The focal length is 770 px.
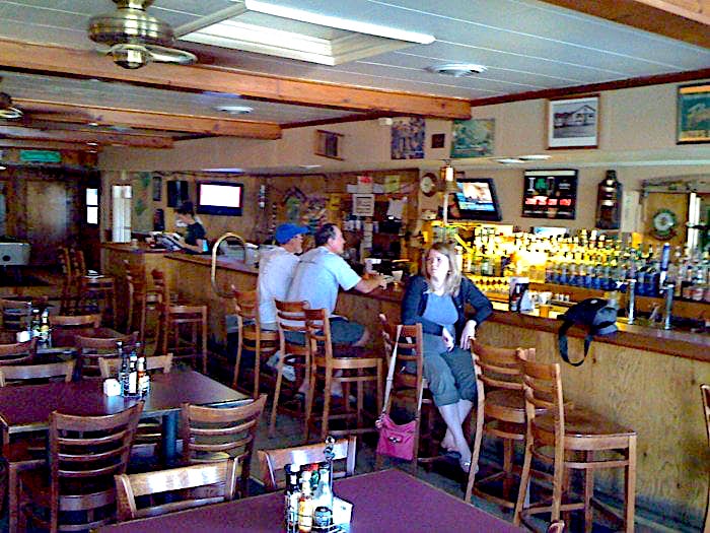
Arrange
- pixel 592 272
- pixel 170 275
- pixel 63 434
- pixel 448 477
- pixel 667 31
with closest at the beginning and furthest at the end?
pixel 667 31 < pixel 63 434 < pixel 448 477 < pixel 592 272 < pixel 170 275

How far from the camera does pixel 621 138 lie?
17.2 ft

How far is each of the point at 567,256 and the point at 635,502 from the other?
3.52 m

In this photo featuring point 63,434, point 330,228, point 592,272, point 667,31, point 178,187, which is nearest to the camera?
point 667,31

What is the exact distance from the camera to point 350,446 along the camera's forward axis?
2900 mm

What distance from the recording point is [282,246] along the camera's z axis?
663cm

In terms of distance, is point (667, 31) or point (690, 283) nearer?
point (667, 31)

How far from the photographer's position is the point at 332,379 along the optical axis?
5.02 m

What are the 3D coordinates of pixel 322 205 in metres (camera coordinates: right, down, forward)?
(-0.43, -0.79, 10.01)

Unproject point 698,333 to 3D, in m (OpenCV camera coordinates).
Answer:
(2.10, 0.41, 4.69)

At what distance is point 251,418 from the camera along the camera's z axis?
350cm

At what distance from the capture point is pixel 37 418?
3393 millimetres

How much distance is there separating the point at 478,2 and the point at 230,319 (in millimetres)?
4572

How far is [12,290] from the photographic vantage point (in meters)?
11.7

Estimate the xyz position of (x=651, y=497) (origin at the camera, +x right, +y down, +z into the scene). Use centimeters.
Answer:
(161, 126, 417)

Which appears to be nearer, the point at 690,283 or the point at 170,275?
the point at 690,283

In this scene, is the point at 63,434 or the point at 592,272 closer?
the point at 63,434

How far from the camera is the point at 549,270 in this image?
24.4 feet

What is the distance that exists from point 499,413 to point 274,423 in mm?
2162

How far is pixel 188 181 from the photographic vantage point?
41.7 feet

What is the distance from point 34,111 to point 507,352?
5.59 meters

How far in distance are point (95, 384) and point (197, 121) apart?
4.78 m

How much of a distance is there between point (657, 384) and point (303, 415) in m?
2.67
